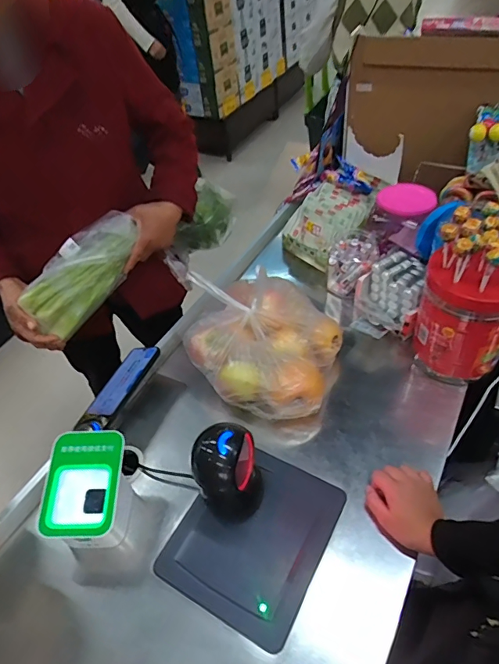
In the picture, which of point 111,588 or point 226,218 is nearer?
point 111,588

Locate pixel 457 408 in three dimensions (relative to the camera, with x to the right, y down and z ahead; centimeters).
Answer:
(34.3, 12.7, 72.4)

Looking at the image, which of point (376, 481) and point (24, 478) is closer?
point (376, 481)

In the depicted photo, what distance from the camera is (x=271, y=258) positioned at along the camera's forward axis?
51.73 inches

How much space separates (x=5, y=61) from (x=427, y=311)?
80.9cm

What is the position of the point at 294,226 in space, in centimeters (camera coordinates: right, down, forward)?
(11.5, -27.0, 111.7)

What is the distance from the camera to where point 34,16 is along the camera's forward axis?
0.69 m

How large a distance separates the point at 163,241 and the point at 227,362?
13.92 inches

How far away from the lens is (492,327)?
65.6 cm

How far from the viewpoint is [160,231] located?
3.015 ft

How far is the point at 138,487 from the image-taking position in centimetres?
68.8

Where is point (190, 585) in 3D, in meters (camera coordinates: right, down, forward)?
(-0.078, 0.337, 0.582)

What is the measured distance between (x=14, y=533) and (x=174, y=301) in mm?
586

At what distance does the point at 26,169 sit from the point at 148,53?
195.2cm

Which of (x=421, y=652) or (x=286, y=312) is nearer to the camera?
(x=421, y=652)

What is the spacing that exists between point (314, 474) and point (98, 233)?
0.60 meters

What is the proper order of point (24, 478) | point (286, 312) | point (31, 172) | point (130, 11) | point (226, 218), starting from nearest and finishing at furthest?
point (286, 312)
point (31, 172)
point (226, 218)
point (24, 478)
point (130, 11)

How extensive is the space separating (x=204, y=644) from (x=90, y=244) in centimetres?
67.7

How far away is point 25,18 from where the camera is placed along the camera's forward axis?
691 millimetres

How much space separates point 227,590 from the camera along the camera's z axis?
577 millimetres

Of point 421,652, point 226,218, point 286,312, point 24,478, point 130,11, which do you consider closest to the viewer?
point 421,652

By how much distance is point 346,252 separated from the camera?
924mm

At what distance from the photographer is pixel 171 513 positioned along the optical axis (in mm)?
663
